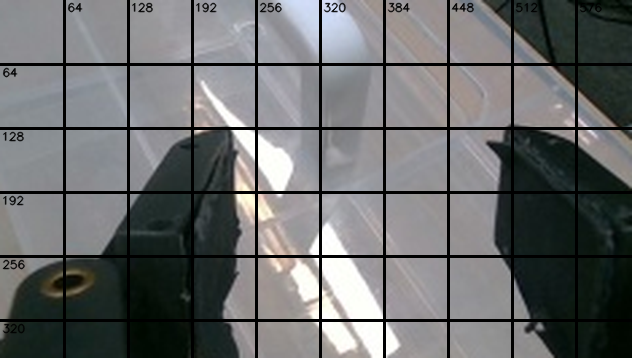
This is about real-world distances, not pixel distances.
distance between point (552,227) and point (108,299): 6.0 cm
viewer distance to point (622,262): 7.1 cm
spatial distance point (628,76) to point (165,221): 169.5 cm
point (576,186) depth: 8.1 cm
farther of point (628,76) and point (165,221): point (628,76)
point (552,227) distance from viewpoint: 8.4 cm
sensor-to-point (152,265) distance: 7.2 cm
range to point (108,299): 6.4 cm
